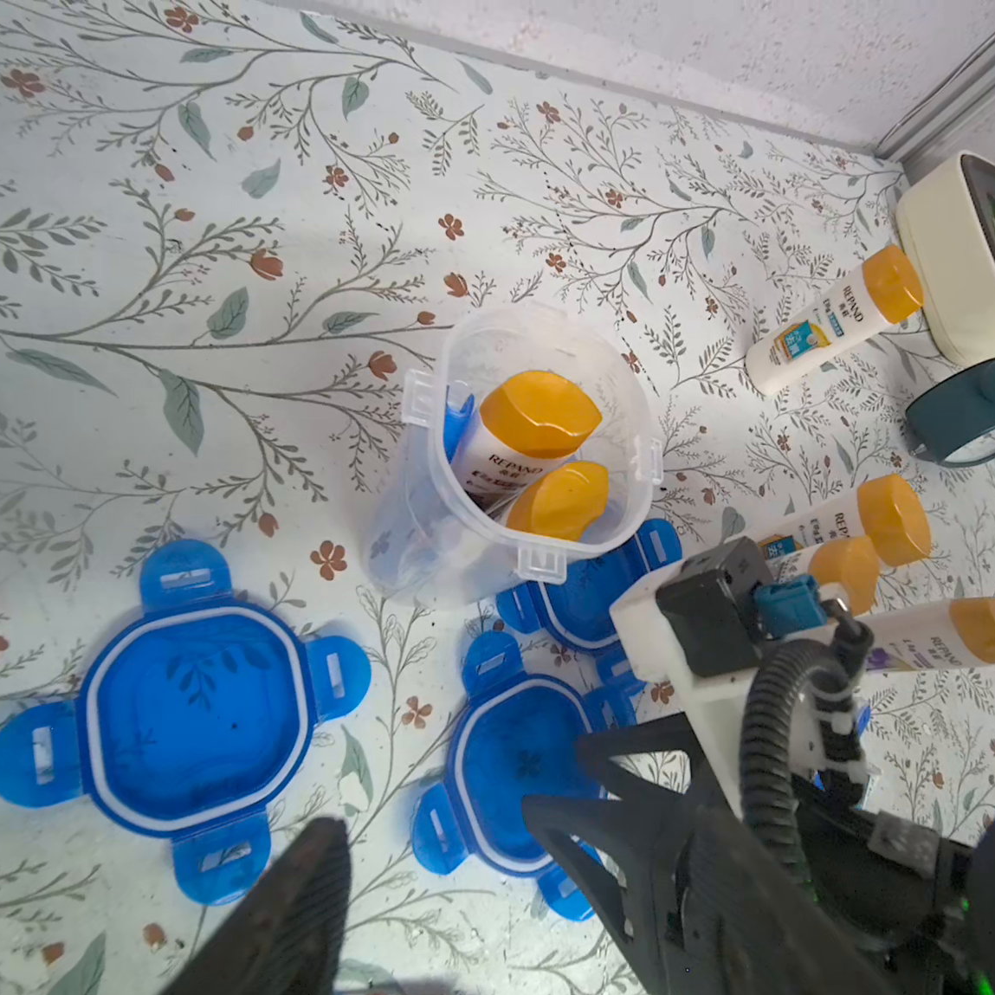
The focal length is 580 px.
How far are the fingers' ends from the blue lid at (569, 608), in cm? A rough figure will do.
approx 22 centimeters
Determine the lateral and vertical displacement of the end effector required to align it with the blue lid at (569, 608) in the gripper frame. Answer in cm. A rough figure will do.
2 centimeters to the right, 9 centimeters down
